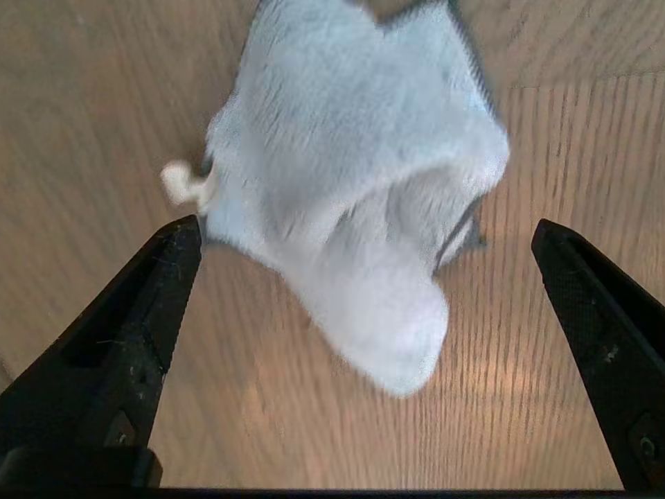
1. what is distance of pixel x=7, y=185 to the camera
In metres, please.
0.214 metres
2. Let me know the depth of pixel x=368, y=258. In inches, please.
5.5 inches
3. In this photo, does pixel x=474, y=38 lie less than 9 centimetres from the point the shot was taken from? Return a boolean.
false
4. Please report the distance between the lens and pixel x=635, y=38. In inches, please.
6.9 inches
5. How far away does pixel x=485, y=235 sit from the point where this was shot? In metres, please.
0.221 metres
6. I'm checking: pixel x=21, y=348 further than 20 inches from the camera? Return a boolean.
false
